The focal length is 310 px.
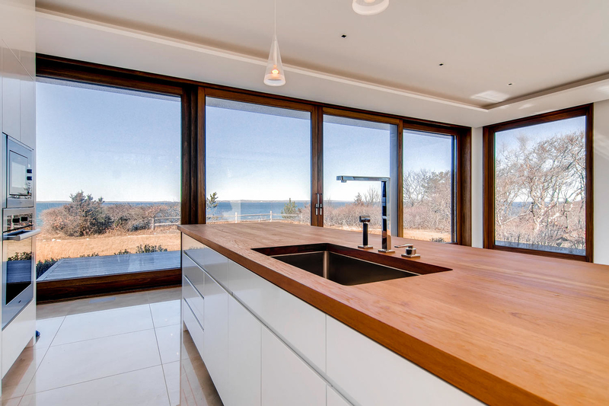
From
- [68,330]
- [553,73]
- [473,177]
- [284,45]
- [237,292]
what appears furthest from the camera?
[473,177]

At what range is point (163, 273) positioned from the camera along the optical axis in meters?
3.85

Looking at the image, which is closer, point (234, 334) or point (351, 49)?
point (234, 334)

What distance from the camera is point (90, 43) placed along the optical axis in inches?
116

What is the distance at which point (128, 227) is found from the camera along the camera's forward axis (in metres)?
3.70

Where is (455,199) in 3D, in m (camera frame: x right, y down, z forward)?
(3.17, -0.08, 6.46)

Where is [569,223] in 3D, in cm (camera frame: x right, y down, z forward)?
(441, 34, 513)

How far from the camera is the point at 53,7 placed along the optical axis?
2658 millimetres

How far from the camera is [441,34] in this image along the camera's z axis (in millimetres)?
3172

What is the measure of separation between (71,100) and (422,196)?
18.4 ft

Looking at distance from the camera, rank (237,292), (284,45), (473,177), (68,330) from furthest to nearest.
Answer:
(473,177), (284,45), (68,330), (237,292)

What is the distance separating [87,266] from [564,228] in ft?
23.2

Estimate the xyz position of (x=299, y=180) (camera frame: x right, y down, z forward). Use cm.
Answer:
(-8, -35, 473)

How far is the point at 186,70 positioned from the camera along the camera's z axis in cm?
358

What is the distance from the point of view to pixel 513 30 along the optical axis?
3.10 m

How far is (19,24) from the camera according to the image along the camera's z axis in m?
2.00

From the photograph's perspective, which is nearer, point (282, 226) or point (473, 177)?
point (282, 226)

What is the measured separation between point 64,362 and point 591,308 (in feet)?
9.05

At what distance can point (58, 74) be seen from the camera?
3357 mm

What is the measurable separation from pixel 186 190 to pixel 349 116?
2852 mm

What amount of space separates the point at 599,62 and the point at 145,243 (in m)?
6.03

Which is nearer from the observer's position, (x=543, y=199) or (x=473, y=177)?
(x=543, y=199)

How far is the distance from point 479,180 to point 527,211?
1033mm
